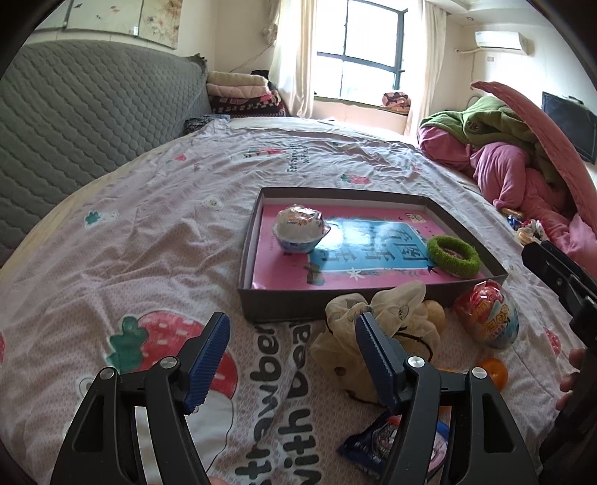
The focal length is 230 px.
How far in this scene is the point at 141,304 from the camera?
0.573ft

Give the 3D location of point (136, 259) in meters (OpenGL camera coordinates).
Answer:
(-0.193, -0.004, -0.234)

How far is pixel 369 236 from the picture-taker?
0.964 ft

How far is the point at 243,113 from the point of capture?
5.219 ft

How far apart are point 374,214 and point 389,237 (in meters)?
0.069

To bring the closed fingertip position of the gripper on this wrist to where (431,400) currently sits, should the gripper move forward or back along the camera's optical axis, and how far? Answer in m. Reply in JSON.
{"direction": "back", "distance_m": 0.079}

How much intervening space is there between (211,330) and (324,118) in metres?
2.970

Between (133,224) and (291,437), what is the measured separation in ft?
1.112

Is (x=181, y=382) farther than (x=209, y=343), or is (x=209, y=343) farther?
(x=209, y=343)

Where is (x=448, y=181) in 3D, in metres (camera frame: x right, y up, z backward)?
(0.455, 0.222, -0.547)

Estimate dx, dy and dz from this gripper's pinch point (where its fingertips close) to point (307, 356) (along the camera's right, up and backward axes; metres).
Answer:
(0.010, -0.040, -0.030)

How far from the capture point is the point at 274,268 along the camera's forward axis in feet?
0.774

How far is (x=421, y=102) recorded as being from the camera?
209.5 cm

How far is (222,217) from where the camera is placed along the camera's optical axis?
0.321m

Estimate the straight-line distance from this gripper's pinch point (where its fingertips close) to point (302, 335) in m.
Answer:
0.041

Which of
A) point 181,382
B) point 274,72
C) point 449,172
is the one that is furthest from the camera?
point 274,72

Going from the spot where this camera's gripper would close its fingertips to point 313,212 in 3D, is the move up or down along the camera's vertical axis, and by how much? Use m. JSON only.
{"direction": "up", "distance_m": 0.081}

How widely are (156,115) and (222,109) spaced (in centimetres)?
93.7

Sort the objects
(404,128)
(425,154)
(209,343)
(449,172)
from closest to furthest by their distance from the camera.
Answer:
(209,343) → (449,172) → (425,154) → (404,128)

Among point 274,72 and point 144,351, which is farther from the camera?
point 274,72

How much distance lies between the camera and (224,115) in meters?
1.301

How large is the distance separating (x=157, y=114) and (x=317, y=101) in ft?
7.230

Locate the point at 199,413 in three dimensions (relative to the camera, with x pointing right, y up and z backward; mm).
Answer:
(-62, -103, -115)

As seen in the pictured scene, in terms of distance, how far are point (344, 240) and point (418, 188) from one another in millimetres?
350

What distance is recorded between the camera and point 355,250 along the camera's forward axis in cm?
26.8

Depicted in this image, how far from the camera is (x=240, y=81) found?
1416mm

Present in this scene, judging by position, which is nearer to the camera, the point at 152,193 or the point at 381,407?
the point at 381,407
